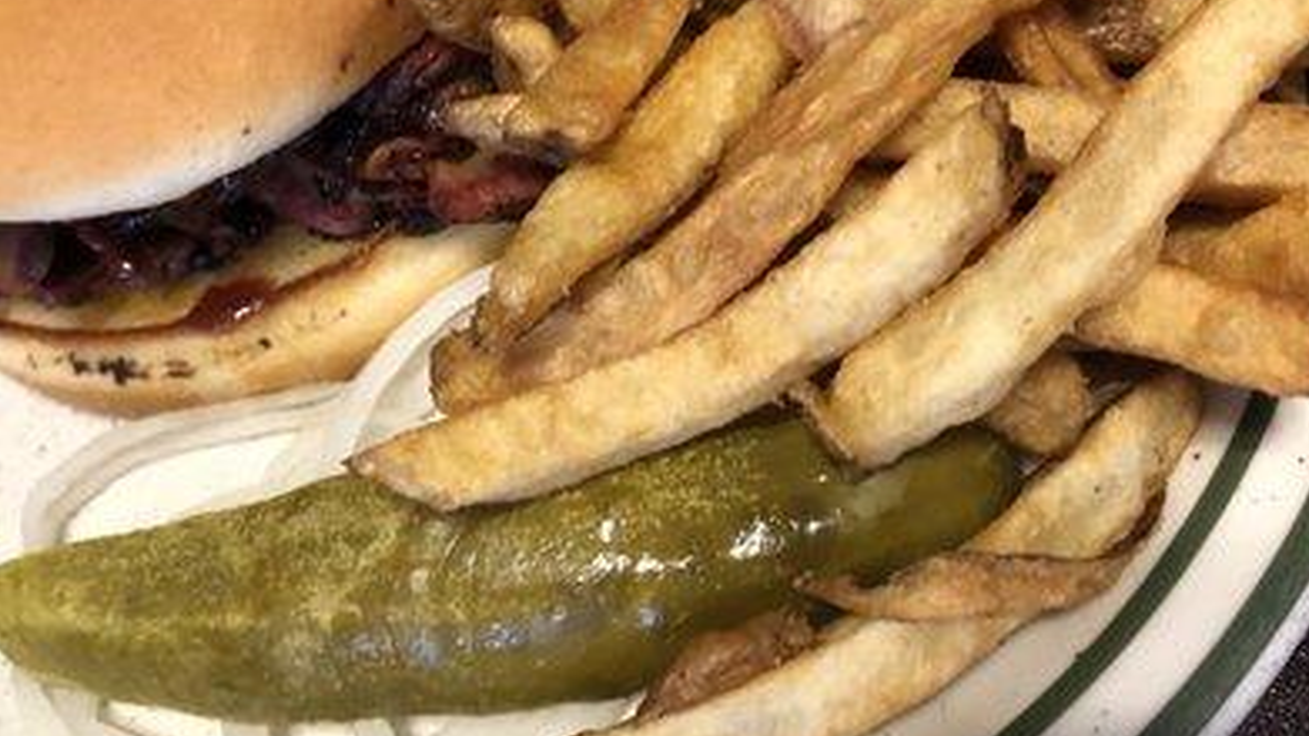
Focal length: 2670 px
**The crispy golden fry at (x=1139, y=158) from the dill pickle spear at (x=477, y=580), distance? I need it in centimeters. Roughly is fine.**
~8 cm

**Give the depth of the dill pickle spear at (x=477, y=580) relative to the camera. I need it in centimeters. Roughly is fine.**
~28 cm

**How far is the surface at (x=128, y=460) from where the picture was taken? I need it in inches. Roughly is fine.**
~13 in

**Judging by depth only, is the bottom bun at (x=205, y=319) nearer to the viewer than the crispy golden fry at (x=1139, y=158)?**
No

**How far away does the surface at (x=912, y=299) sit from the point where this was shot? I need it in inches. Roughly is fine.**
~10 in

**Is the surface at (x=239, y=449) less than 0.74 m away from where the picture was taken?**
Yes

